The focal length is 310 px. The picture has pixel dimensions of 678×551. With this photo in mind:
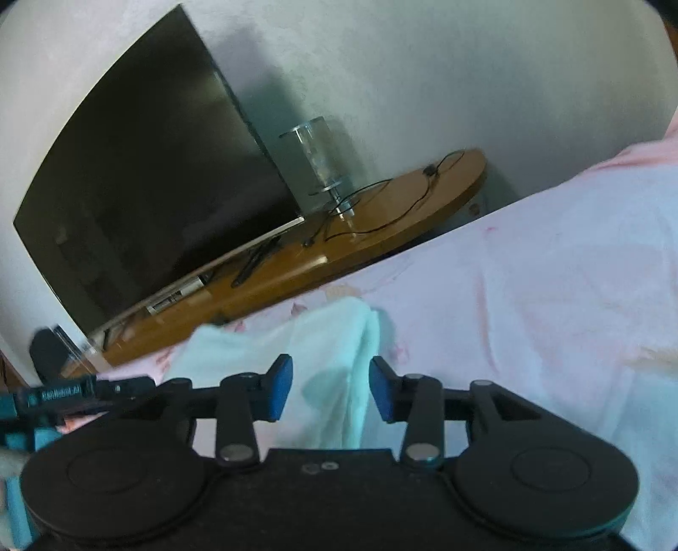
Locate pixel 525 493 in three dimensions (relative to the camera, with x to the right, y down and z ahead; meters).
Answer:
(0.034, 0.036, 0.039)

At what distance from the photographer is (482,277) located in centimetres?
24.1

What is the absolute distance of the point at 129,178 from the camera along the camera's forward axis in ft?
2.436

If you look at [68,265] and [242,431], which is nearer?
[242,431]

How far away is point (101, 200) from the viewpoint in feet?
2.565

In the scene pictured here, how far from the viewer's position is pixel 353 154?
35.84 inches

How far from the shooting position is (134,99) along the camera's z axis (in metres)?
0.620

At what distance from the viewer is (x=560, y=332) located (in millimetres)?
160

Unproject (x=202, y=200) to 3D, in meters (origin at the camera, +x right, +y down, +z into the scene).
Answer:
(-0.338, -0.229, 0.768)

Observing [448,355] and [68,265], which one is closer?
[448,355]

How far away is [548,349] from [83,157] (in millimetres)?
1151

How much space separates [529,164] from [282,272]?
84.7 centimetres

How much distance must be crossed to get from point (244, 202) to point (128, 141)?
15.88 inches

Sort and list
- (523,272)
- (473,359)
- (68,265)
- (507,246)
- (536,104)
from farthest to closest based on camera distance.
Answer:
(68,265) > (536,104) > (507,246) > (523,272) > (473,359)

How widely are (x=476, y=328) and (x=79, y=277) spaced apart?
1.315 meters

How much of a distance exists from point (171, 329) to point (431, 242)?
0.786 meters

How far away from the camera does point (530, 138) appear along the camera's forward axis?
2.577ft

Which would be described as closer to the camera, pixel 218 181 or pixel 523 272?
pixel 523 272

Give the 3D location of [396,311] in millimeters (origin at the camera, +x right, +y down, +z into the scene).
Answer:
(55, 20, 266)

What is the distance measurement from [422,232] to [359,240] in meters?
0.131

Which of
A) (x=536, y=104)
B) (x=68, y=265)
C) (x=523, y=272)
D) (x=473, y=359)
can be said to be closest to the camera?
(x=473, y=359)

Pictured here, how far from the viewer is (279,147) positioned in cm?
82.8

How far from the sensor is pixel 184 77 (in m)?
0.592
